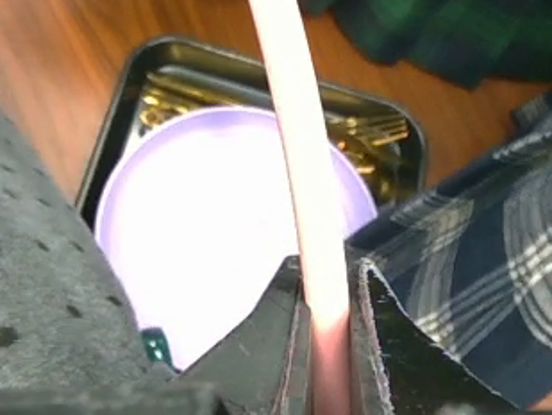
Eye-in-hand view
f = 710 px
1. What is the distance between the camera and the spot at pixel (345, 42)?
23in.
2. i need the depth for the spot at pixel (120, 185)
19in.
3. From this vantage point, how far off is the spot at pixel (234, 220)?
20in.
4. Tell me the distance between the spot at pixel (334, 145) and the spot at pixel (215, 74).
4in.
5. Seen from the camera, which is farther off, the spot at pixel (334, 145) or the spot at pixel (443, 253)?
The spot at pixel (334, 145).
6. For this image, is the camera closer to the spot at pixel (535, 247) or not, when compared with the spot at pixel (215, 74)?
Yes.
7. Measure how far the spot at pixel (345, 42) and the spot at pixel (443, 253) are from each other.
11in.
